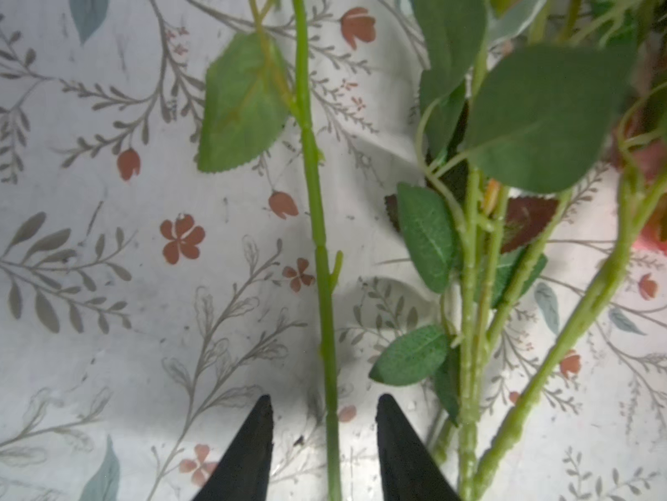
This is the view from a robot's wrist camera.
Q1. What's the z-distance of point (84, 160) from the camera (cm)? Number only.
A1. 9.7

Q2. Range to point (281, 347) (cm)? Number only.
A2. 10.9

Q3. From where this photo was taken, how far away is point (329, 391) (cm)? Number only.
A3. 11.1

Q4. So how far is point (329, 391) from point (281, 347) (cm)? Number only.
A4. 2.5

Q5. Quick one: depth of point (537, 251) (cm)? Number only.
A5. 11.4

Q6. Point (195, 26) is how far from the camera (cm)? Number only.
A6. 10.4

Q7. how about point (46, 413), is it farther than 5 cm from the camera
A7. Yes.

